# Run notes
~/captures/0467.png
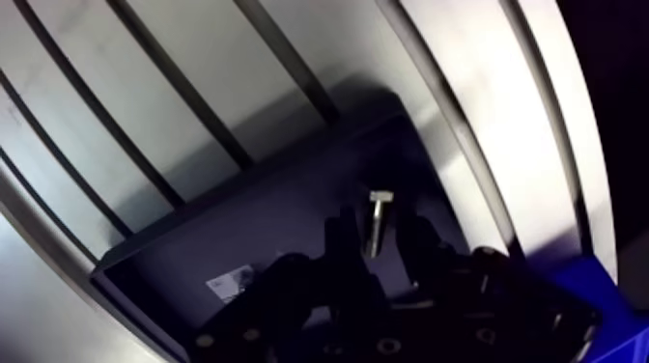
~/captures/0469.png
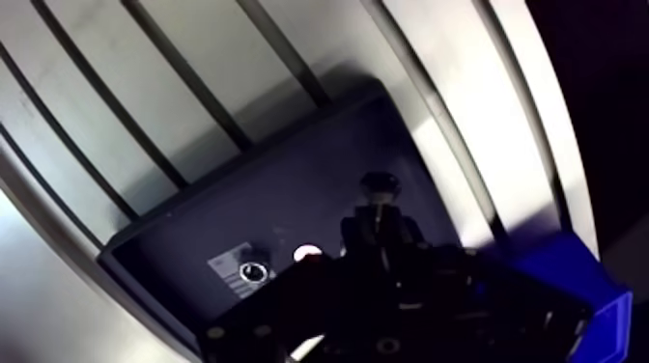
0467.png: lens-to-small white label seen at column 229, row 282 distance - 21.9 cm
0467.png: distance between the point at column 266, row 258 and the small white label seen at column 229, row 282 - 3.3 cm
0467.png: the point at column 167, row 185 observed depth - 20.2 cm
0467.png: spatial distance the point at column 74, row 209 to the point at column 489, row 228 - 26.1 cm
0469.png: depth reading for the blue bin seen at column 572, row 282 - 18.8 cm
